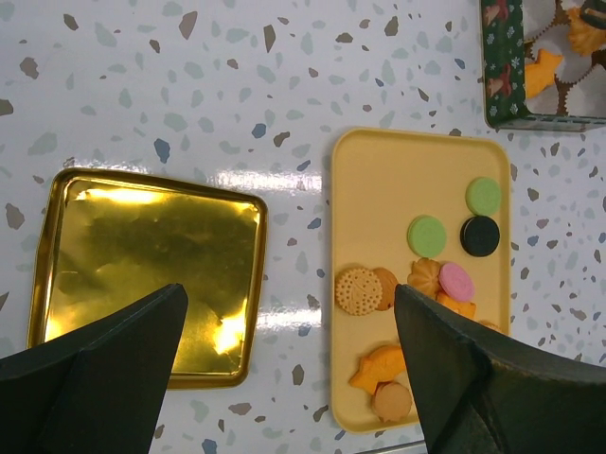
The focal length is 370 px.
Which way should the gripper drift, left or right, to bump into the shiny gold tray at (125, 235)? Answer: Left.
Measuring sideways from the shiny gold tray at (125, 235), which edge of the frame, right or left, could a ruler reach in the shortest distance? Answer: Left.
